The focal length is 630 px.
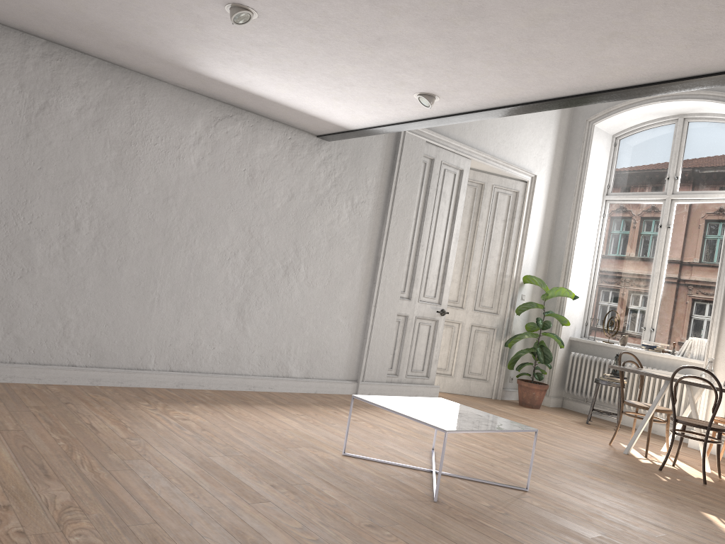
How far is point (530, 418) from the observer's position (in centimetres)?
694

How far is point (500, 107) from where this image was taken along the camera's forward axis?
4.27 m

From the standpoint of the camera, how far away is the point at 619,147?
27.8 ft

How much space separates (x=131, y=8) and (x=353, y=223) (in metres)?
3.15

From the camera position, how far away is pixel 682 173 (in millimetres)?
7784

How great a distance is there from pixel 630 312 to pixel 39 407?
682 centimetres

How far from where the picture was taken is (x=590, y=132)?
27.1 feet

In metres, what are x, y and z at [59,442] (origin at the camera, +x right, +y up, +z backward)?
(-1.63, -0.88, -3.36)

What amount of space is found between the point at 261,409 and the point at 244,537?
8.21ft

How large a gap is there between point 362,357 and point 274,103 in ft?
9.06

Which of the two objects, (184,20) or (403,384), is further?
(403,384)

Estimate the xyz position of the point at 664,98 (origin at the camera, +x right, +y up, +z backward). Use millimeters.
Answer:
(3637, 2159, -7562)

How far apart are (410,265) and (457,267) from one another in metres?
1.13

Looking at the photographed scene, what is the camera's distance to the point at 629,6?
2692 millimetres

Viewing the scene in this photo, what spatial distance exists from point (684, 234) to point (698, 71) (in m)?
4.98

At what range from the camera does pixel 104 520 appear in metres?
2.49

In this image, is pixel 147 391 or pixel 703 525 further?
pixel 147 391

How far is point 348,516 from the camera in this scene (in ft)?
9.78

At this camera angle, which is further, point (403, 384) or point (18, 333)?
point (403, 384)

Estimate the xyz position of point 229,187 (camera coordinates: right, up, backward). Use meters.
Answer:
(-1.16, 0.79, -5.47)

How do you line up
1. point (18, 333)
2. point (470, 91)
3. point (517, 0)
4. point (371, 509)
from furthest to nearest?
point (18, 333) > point (470, 91) > point (371, 509) > point (517, 0)

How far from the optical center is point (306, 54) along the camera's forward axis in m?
3.91

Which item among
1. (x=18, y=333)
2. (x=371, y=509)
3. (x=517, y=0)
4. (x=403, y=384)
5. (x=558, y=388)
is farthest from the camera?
(x=558, y=388)
